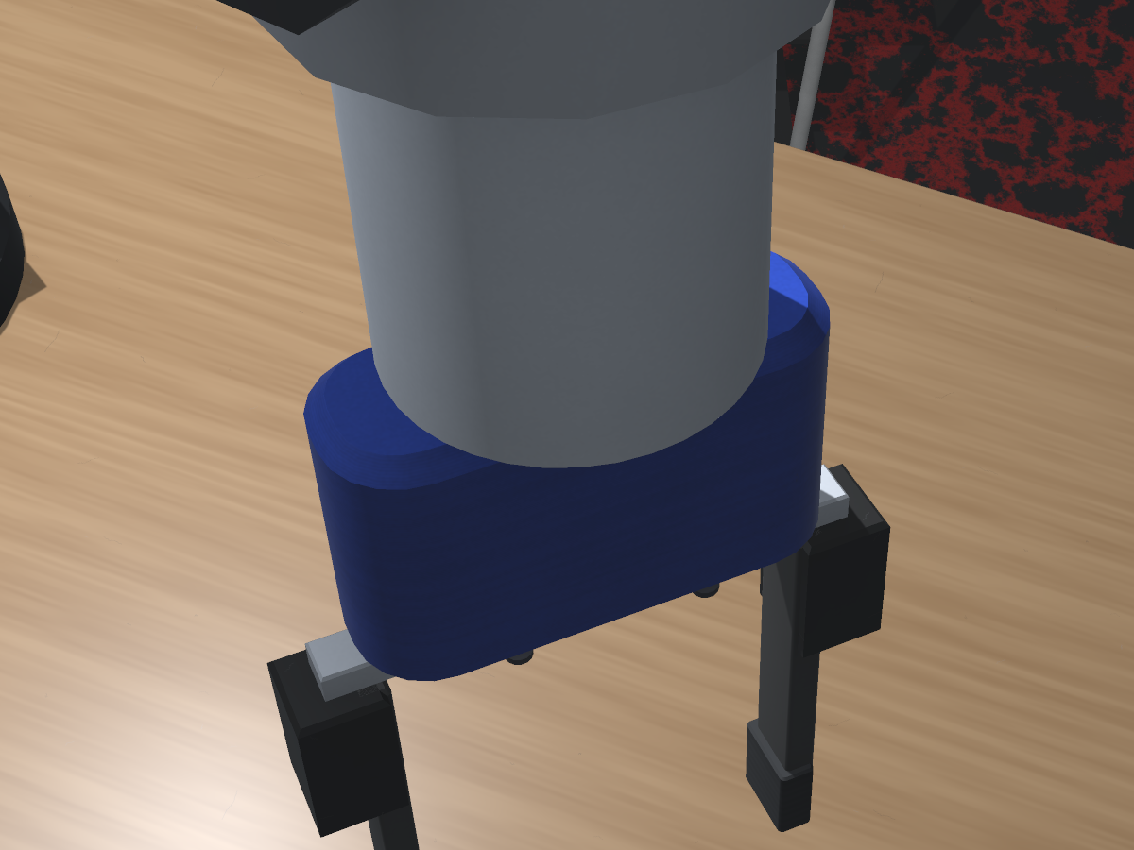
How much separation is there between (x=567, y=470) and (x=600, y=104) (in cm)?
8.3

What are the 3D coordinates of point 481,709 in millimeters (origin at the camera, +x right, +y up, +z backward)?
(-31, -103, -705)

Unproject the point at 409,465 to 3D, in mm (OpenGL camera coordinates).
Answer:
(-23, -6, -282)

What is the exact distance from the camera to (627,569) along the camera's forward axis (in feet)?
1.025

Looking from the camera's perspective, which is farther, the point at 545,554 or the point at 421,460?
the point at 545,554

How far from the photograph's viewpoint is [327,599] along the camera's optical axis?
28.63 inches

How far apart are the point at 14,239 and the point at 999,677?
422mm

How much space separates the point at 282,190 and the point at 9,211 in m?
0.114

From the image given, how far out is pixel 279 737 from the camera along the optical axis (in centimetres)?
69.8

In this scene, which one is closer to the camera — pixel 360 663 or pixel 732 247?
pixel 732 247

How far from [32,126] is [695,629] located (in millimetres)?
366

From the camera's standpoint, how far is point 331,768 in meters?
0.326

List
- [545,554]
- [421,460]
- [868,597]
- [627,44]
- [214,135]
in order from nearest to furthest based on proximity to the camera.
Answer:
[627,44]
[421,460]
[545,554]
[868,597]
[214,135]

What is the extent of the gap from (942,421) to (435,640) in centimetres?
50.2

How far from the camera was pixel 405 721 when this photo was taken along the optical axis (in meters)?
0.702

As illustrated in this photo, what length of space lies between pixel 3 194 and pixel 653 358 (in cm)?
57.8

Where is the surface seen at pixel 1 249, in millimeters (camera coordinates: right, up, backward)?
(-223, 69, -769)

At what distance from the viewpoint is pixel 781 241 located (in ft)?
2.696

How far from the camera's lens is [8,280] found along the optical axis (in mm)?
779

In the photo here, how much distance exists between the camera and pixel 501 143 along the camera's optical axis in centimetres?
23.6

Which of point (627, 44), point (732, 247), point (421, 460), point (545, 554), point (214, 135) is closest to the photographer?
point (627, 44)

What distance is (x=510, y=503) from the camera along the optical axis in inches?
11.47

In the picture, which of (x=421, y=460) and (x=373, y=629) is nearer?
(x=421, y=460)
